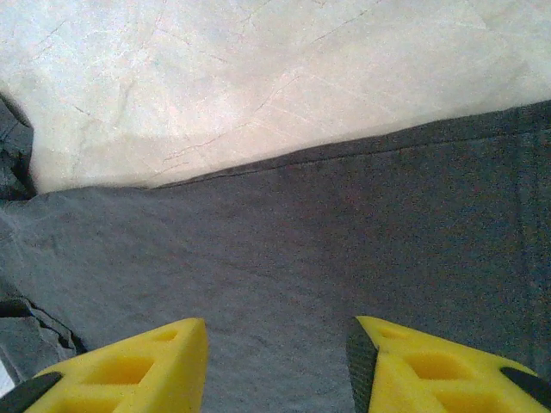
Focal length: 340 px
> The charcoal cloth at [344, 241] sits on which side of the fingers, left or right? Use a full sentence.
To center on the charcoal cloth at [344, 241], the arm must translate right.
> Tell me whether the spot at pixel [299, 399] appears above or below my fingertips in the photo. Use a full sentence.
The spot at pixel [299, 399] appears below the fingertips in the photo.
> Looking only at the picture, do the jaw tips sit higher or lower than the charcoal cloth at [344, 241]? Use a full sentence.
In the picture, the jaw tips appear lower than the charcoal cloth at [344, 241].
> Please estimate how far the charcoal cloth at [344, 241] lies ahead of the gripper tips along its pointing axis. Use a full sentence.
Looking down the gripper's axis, the fingertips are behind the charcoal cloth at [344, 241] by 8.8 cm.
